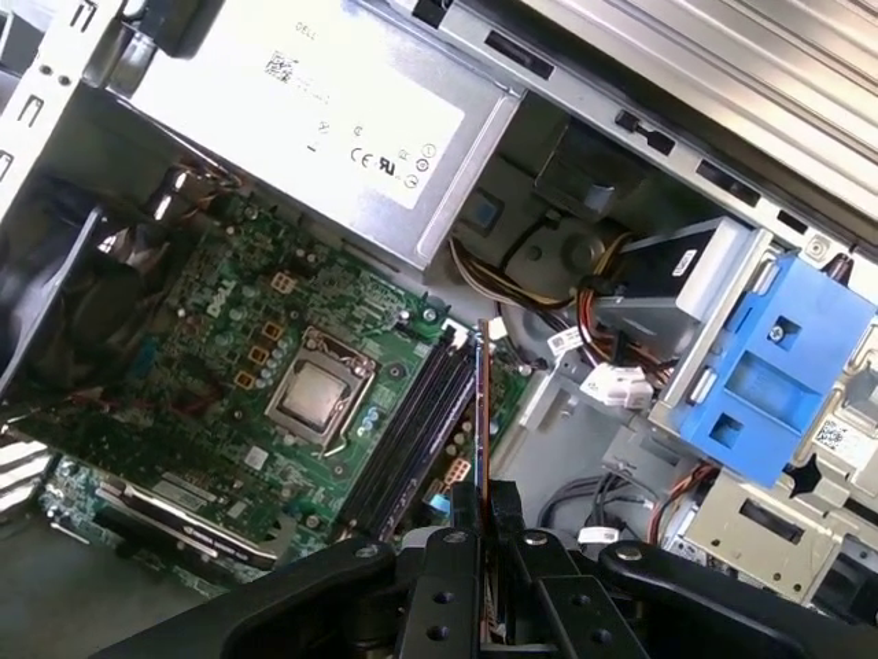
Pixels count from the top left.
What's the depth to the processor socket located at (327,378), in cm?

Looks like 35.0 centimeters.

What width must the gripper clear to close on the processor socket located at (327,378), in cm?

I'd estimate 4.9 centimeters.

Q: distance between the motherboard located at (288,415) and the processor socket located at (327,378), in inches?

They're about 1.4 inches apart.

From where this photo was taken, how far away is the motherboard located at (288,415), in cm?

Estimated at 35.1 centimeters.

